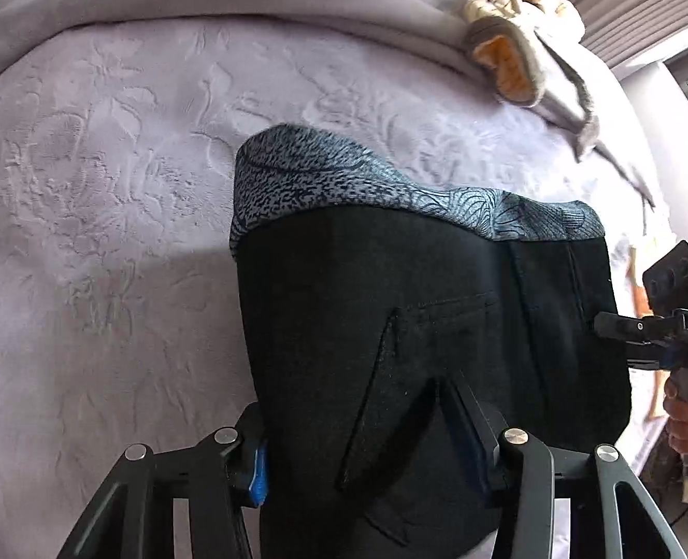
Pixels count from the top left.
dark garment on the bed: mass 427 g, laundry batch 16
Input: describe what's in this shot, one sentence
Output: Black gripper jaws are at a dark garment with a patterned band lying on a pale lilac bedspread, with another gripper reaching in from the right and a bunched-up item near the top right.
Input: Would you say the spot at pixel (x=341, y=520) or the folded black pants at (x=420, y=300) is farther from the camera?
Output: folded black pants at (x=420, y=300)
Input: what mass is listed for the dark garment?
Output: The dark garment's listed mass is 427 g.
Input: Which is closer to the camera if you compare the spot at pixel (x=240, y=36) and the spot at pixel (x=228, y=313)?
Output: spot at pixel (x=228, y=313)
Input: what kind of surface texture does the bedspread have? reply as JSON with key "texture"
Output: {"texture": "embossed floral/leafy pattern"}
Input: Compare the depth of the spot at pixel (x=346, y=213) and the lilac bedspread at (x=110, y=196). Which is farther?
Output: lilac bedspread at (x=110, y=196)
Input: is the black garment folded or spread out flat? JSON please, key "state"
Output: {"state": "folded"}
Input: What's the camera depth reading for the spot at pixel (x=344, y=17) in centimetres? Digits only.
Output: 22.8
